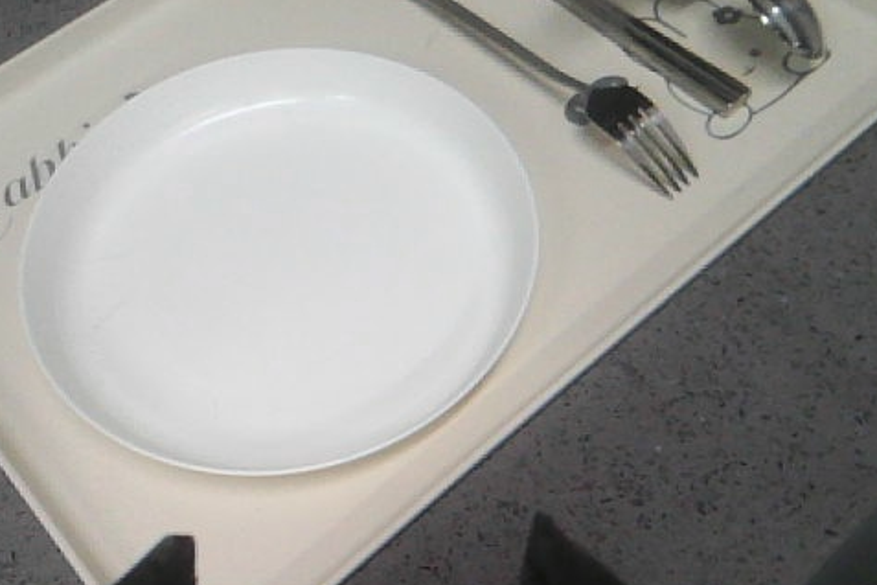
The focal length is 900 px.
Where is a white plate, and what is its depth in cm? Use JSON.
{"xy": [282, 254], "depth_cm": 33.9}
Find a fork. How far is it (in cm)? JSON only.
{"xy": [609, 103], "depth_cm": 34.4}
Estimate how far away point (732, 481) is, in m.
0.29
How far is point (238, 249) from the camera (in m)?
0.34
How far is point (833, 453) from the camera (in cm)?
28.8
